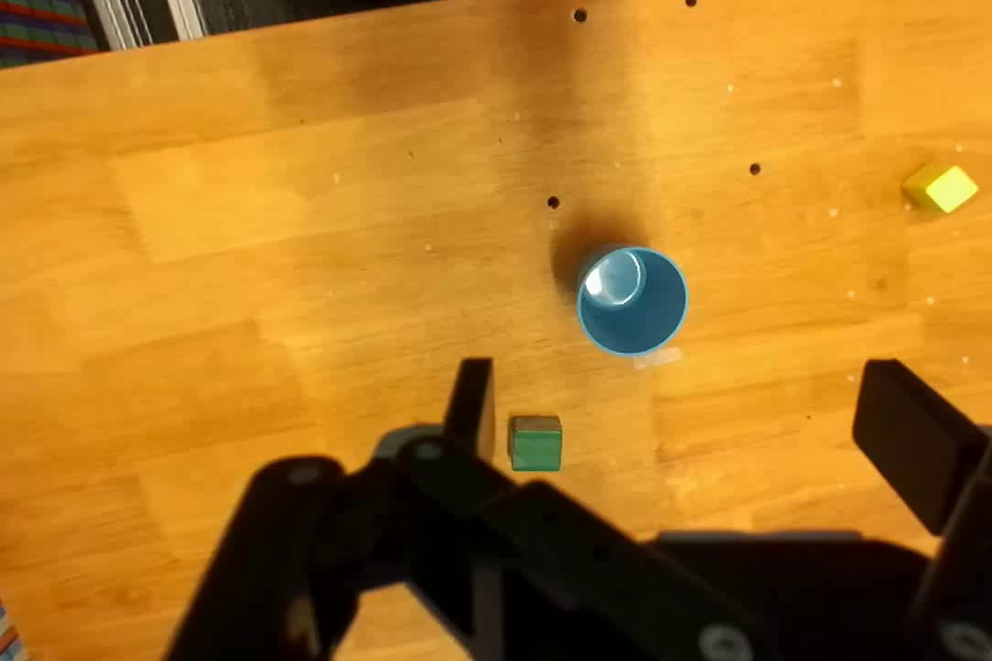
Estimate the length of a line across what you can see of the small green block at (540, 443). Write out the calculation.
Actual span ~ 4.8 cm
Edges: (508, 443), (562, 443)
Apparent span = 562 - 508 = 54 px
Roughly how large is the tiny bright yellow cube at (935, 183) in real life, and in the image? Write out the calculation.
Actual span ~ 4.6 cm
Edges: (922, 166), (957, 209)
Apparent span = sqrt((957 - 922)**2 + (209 - 166)**2) = 55 px
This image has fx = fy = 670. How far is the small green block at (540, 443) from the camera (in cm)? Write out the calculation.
Distance = focal length * actual span / apparent span = 670 * 4.8 / 54 = 59.6 cm
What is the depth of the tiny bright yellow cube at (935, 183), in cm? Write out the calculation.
Distance = focal length * actual span / apparent span = 670 * 4.6 / 55 = 56.0 cm
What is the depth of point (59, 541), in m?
0.61
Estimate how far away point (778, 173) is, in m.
0.57
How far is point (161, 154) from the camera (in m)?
0.53
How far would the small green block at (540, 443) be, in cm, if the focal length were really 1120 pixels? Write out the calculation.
Distance = focal length * actual span / apparent span = 1120 * 4.8 / 54 = 99.6 cm
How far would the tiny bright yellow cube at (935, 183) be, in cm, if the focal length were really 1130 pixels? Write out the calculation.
Distance = focal length * actual span / apparent span = 1130 * 4.6 / 55 = 94.5 cm
